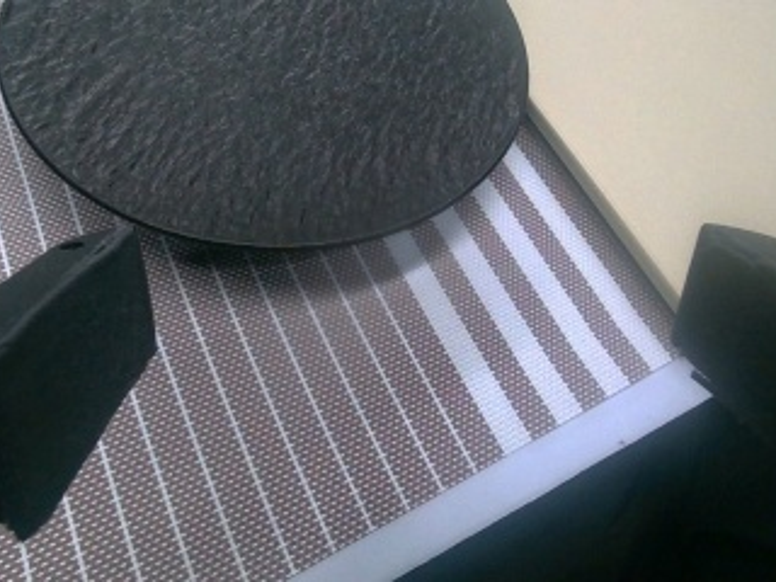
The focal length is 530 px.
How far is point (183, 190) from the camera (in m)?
0.179
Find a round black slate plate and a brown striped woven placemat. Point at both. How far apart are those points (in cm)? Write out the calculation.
Round black slate plate: at (253, 110), depth: about 20.6 cm
Brown striped woven placemat: at (350, 398), depth: about 17.5 cm
Offset across the image: about 11.4 cm
Depth offset = 20.6 - 17.5 = 3.1 cm
Straight-line distance = sqrt(offset across the image^2 + depth offset^2) = sqrt(11.4^2 + 3.1^2) = 11.8 cm
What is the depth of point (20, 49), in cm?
19.1
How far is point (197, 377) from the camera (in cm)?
17.1
